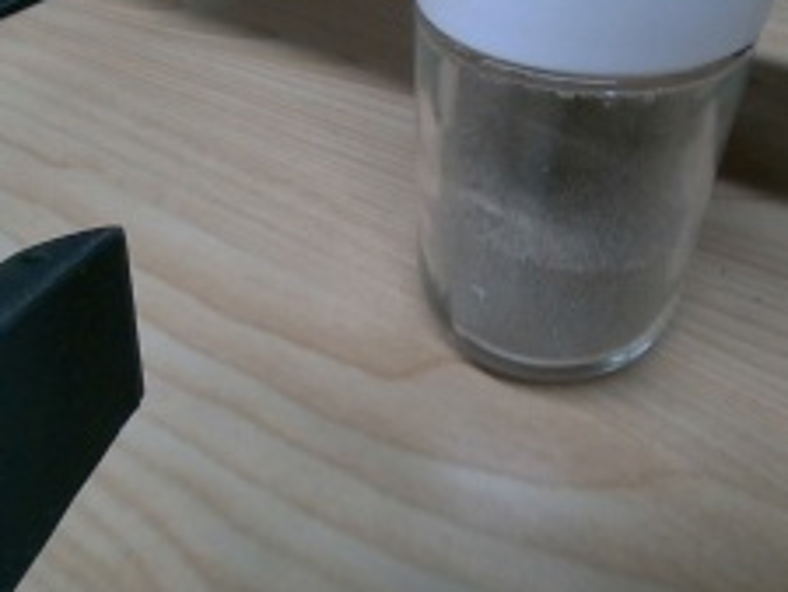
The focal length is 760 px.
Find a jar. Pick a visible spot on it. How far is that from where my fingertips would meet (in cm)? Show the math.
Where the fingertips would meet: pixel (493, 258), depth ≈ 11.2 cm
Jar: pixel (586, 127), depth ≈ 11.4 cm
Ahead = object depth - fingertip depth = 11.4 - 11.2 = 0.2 cm
Right of the fingertips ≈ 1.4 cm
Down from the fingertips ≈ -1.9 cm
Distance = √(ahead² + right² + down²) = √(0.2² + 1.4² + (-1.9)²) = 2.4 cm
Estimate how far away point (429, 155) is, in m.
0.13
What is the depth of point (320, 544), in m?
0.13
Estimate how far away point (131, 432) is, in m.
0.14
